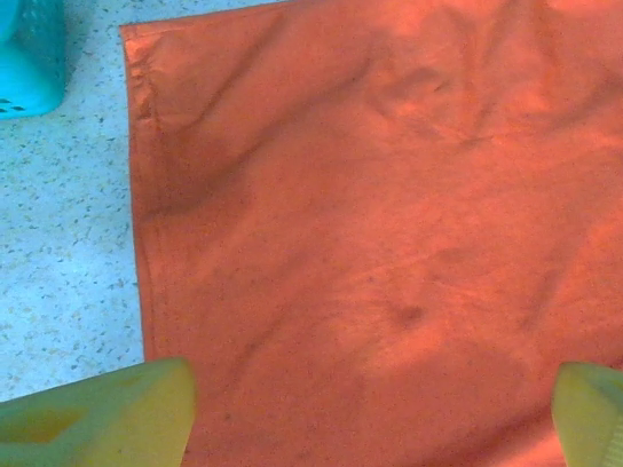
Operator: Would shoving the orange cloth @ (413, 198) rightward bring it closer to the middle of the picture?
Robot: no
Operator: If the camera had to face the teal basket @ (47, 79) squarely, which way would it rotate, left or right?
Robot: left
